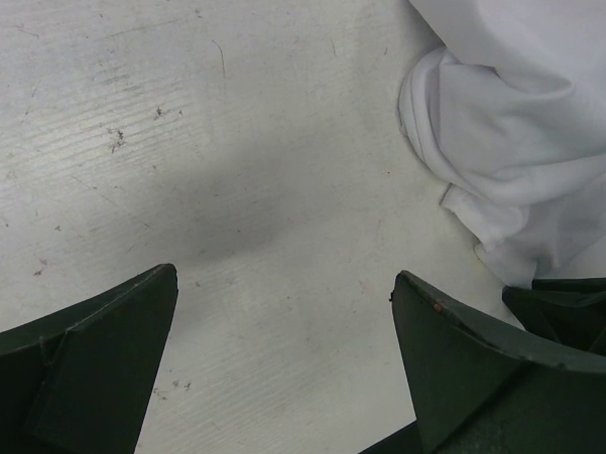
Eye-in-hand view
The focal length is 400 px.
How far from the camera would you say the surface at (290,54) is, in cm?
23 centimeters
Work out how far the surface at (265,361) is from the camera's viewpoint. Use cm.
26 centimeters
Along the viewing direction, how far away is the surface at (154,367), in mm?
128 millimeters
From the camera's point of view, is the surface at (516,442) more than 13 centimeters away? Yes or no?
no
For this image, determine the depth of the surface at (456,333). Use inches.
3 inches
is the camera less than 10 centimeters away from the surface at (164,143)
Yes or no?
no
